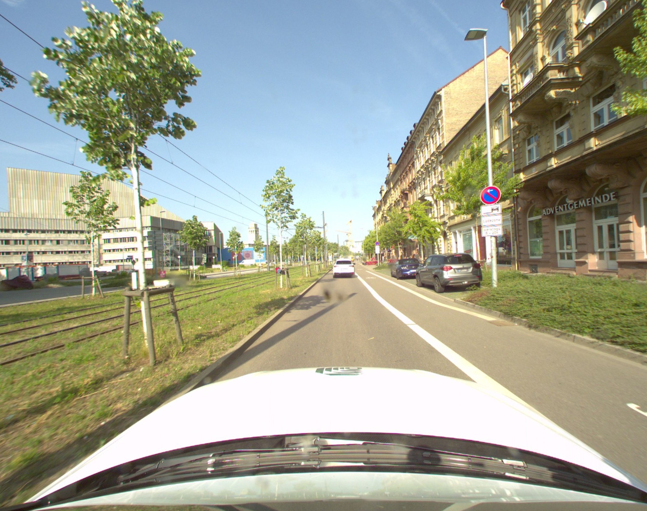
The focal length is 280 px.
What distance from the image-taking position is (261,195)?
14675mm

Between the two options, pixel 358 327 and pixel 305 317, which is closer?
pixel 358 327

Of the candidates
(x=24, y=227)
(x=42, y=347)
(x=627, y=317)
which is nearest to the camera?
(x=627, y=317)

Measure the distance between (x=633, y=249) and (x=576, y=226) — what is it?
3.29 meters

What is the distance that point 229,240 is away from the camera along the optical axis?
3511cm

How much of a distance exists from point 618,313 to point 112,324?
1146 centimetres

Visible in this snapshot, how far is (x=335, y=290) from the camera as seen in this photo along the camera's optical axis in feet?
43.9

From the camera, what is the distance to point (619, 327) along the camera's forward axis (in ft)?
14.2

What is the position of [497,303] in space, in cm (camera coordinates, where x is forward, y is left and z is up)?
(736, -465, -128)

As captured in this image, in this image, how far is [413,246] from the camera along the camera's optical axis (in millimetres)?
46235

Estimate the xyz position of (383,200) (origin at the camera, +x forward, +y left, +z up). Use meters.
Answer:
(76.72, -16.37, 14.57)

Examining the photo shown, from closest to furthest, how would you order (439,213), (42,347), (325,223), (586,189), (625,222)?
(42,347), (625,222), (586,189), (439,213), (325,223)

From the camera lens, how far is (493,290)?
811 cm

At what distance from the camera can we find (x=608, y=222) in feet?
39.3

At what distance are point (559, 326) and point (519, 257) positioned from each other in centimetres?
1485

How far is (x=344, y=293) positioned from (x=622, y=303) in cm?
871

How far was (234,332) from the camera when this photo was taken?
19.0 ft

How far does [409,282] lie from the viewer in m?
16.0

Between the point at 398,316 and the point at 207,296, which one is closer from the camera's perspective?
the point at 398,316

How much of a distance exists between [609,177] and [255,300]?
15272 mm

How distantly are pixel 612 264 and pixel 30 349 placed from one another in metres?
19.5

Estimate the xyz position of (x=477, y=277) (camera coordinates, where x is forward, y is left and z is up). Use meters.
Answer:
(11.03, -6.14, -0.87)

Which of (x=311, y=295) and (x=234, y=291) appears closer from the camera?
(x=311, y=295)
